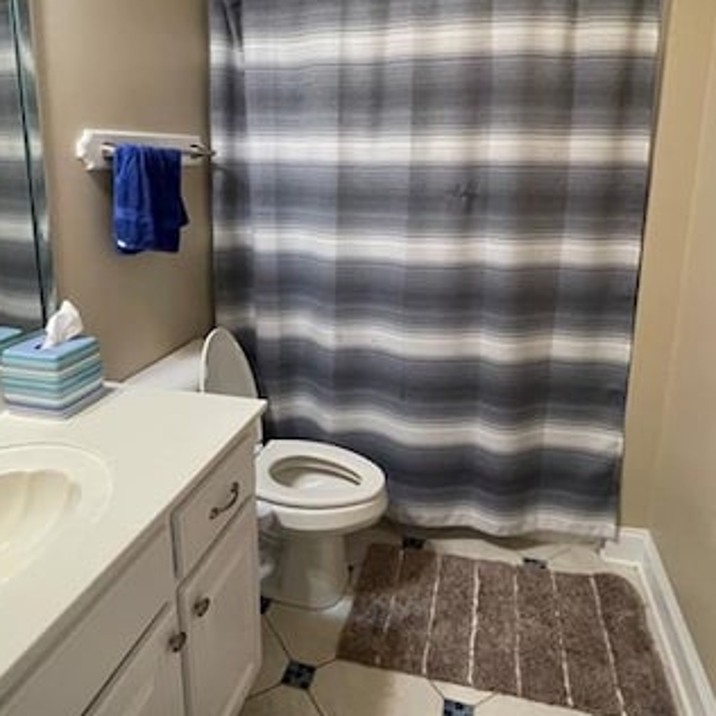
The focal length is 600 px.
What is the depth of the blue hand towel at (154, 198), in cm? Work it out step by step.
Edges: (149, 145), (149, 252)
Real size ≈ 26.7 cm
Size in pixels = 252 - 145 = 107 px
Depth = focal length * real size / size in pixels = 600 * 26.7 / 107 = 149.7 cm
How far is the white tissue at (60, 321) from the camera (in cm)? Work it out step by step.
Edges: (63, 300), (63, 344)
Real size ≈ 9.0 cm
Size in pixels = 344 - 300 = 44 px
Depth = focal length * real size / size in pixels = 600 * 9.0 / 44 = 122.7 cm
